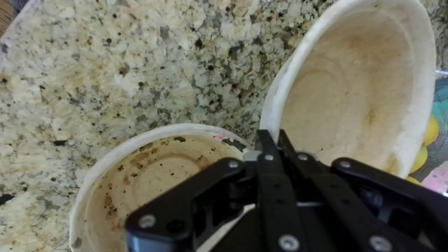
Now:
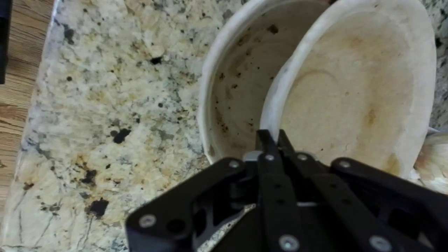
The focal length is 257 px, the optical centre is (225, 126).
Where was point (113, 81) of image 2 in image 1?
[9, 153]
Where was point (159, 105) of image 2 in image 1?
[52, 179]
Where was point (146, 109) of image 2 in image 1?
[36, 181]
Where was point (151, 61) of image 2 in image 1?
[54, 142]
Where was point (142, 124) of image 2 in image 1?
[29, 192]
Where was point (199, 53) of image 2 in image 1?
[105, 143]
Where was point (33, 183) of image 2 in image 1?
out of view
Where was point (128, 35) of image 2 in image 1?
[36, 118]
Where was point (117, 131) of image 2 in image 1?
[0, 195]
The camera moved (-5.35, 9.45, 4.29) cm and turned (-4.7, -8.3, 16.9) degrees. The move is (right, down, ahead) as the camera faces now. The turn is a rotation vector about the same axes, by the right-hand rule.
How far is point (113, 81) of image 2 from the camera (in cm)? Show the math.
Same point in image 1: (9, 153)
Lens distortion: small
Corrected for the turn = (9, 153) rotated by (4.7, 8.3, -16.9) degrees = (80, 180)
Disparity in y = 180 - 81 = 99 px
Pixels from centre = 180 - 126 = 54 px
Depth = (focal length * move down - pixels from centre * move ahead) / disparity = (257 * 9.45 - 54 * 4.29) / 99 = (2428.65 - 231.66) / 99 = 2196.99 / 99 = 22.2 cm
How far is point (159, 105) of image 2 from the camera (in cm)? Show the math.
Same point in image 1: (52, 179)
Lens distortion: small
Corrected for the turn = (52, 179) rotated by (4.7, 8.3, -16.9) degrees = (121, 193)
Disparity in y = 193 - 105 = 88 px
Pixels from centre = 193 - 126 = 67 px
Depth = (focal length * move down - pixels from centre * move ahead) / disparity = (257 * 9.45 - 67 * 4.29) / 88 = (2428.65 - 287.43) / 88 = 2141.22 / 88 = 24.3 cm
